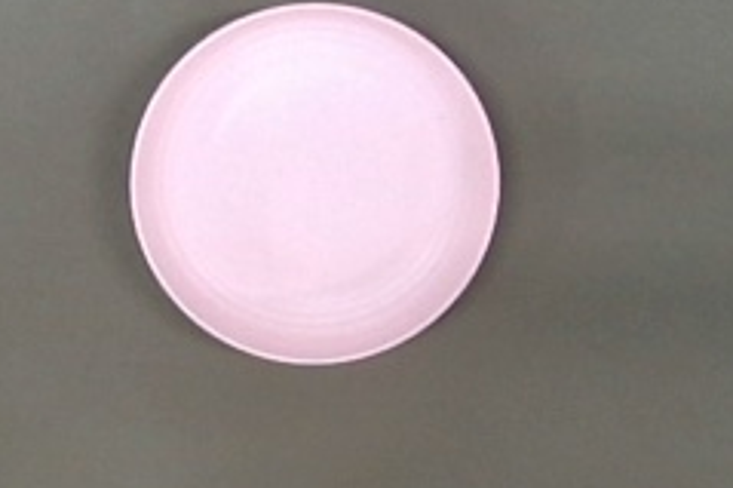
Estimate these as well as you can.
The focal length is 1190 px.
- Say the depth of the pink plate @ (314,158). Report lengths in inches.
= 26.1
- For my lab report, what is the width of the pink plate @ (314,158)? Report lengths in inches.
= 7.9
